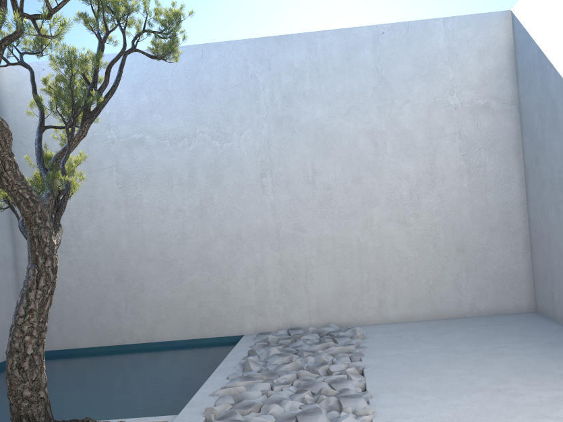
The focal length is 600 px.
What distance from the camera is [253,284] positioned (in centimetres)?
559

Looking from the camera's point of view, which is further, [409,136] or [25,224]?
[409,136]

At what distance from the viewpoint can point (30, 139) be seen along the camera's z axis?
582 cm

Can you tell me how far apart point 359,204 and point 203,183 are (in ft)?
4.81

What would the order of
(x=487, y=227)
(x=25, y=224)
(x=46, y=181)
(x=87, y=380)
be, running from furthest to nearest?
(x=487, y=227) → (x=87, y=380) → (x=46, y=181) → (x=25, y=224)

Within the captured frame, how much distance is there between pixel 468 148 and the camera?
17.8ft

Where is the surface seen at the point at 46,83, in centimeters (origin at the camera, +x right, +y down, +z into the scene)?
(-124, -67, 322)

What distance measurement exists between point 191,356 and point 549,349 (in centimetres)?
283

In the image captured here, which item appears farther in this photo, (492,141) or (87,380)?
(492,141)

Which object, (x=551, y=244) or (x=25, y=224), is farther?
(x=551, y=244)

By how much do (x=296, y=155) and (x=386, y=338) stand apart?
1886 mm

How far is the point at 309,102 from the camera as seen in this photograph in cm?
557

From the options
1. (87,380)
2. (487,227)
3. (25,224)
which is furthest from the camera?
(487,227)

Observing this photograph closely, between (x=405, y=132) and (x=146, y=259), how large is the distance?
270 centimetres

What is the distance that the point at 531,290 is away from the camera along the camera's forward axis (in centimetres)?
534

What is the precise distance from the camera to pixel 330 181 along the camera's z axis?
5541 mm

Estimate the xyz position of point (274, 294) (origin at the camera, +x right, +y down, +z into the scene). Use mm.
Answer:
(-63, 787, 5569)

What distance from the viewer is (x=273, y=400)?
3280 millimetres

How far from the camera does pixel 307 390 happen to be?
345cm

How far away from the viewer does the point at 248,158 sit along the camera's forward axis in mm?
5615

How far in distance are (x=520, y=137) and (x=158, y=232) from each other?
3.46m

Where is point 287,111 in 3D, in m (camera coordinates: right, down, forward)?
(0.06, -0.92, 5.59)

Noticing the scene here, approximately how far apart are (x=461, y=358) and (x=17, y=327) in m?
2.70
